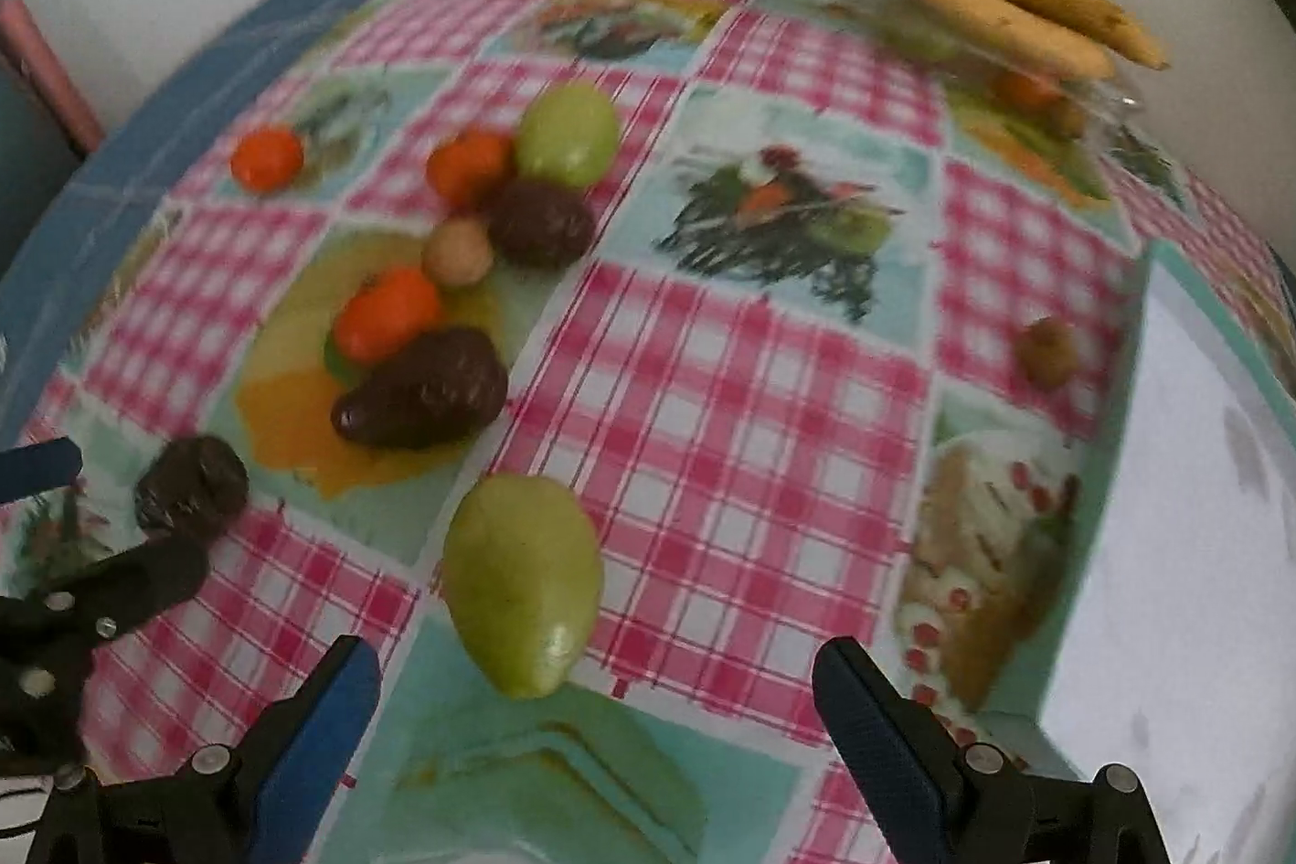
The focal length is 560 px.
In the real world, how wide is the green fruit seen at 523,580?
(A) 40 cm (B) 18 cm (C) 8 cm (D) 4 cm
Answer:
D
distance from camera to the green fruit seen at 523,580?
(A) 12 cm (B) 23 cm
Answer:
A
Along the viewing direction, how far away is the small brown fruit seen at 1045,349?
(A) 50 cm (B) 27 cm (C) 14 cm (D) 8 cm
Answer:
C
